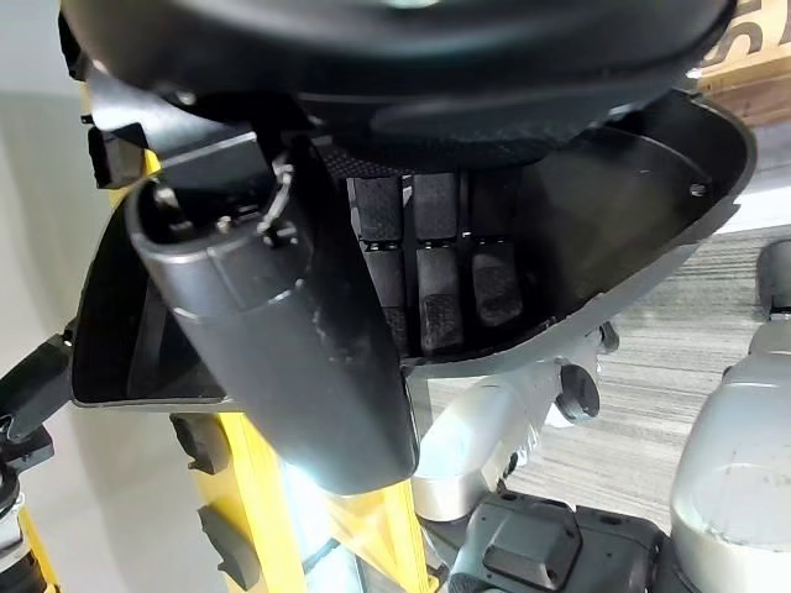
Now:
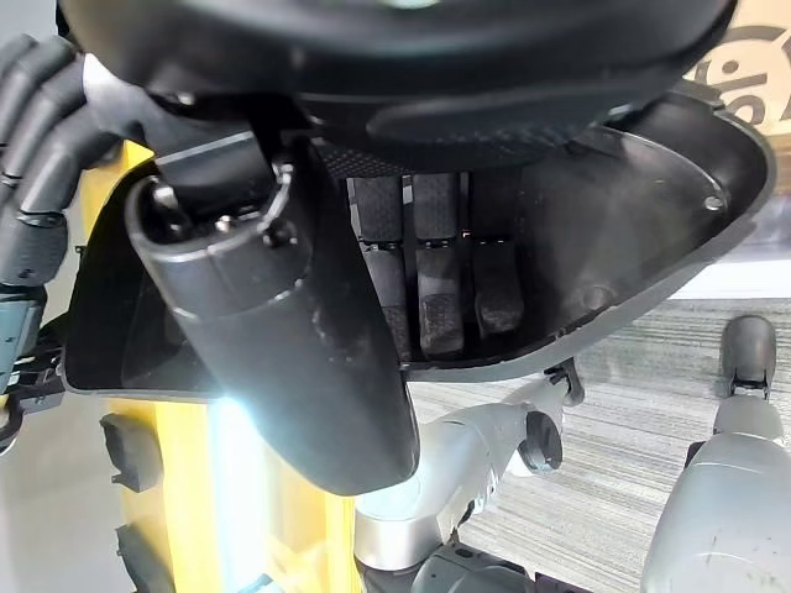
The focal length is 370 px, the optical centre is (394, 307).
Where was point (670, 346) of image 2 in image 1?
[703, 282]
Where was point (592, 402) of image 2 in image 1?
[628, 347]
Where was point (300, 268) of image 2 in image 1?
on the gripper
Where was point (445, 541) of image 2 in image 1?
[492, 490]
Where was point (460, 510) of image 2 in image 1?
[503, 462]
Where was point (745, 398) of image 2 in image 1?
[781, 322]
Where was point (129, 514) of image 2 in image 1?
[206, 496]
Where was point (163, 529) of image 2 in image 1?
[239, 505]
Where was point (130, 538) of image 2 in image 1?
[210, 516]
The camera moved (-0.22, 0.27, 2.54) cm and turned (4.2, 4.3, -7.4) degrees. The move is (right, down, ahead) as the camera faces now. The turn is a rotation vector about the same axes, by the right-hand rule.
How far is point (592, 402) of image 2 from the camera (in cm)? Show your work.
Match in image 1: (628, 347)
Lens distortion: small
Corrected for the turn = (628, 347) rotated by (-4.2, -4.3, 7.4) degrees = (585, 400)
Shift in x = 585 − 592 = -7 px, too small to triangulate
Depth ≈ 73.2 cm
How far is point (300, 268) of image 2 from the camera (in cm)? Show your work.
Match in image 1: it moves with the camera, so can't triangulate
Depth ≈ 6.8 cm
